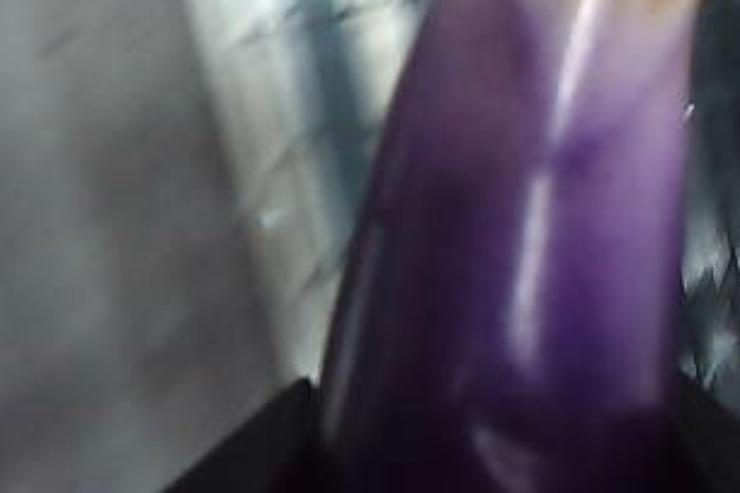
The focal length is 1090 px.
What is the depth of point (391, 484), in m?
0.089
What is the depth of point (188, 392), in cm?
27.1
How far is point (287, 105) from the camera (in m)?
0.286
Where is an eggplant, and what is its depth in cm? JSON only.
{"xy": [501, 355], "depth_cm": 8.7}
